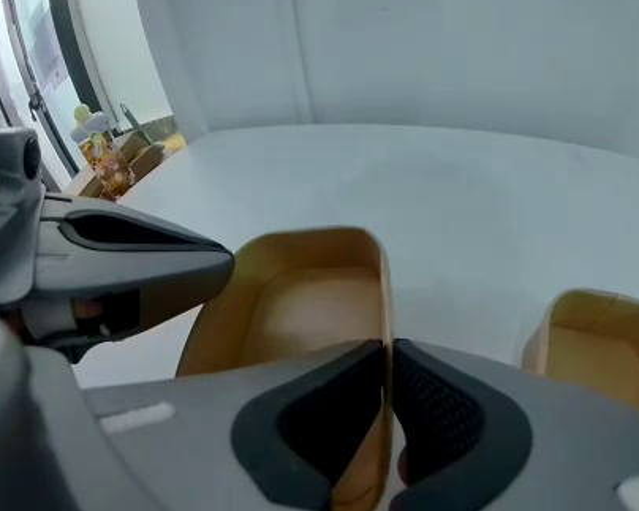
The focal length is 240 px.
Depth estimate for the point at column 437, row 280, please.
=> Approx. 18.4 centimeters.
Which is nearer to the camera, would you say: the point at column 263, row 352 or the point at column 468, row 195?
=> The point at column 263, row 352.
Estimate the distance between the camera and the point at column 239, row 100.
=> Approx. 49.8 centimeters.
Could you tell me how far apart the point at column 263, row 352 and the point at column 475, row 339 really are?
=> Approx. 15.3 centimeters.
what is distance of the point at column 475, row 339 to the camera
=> Approx. 14.6 centimeters.
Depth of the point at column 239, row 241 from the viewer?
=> Approx. 28.0 centimeters.
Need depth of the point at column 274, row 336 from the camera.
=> Approx. 17.4 centimeters.
